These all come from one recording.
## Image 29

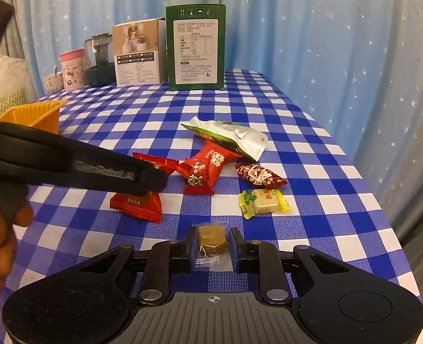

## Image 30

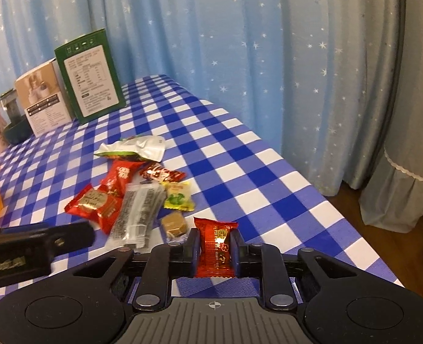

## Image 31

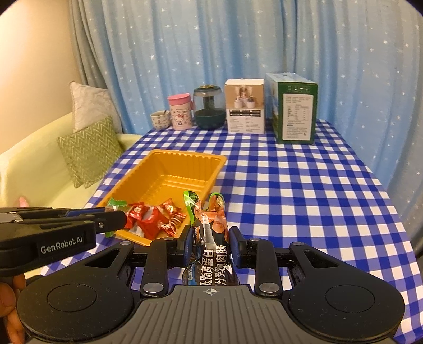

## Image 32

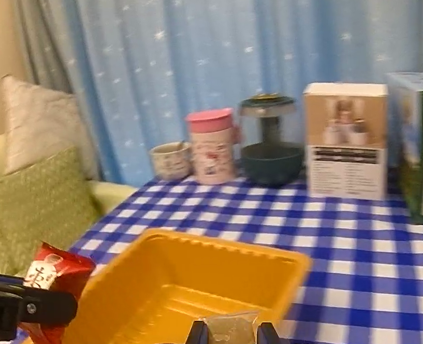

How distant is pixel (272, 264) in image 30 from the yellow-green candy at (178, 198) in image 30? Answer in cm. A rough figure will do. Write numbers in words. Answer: seventeen centimetres
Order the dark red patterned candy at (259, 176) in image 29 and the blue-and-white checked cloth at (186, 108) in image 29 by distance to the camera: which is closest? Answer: the dark red patterned candy
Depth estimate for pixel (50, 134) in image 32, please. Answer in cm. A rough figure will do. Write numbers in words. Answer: one hundred thirty centimetres
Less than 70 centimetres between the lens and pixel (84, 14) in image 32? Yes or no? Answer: no
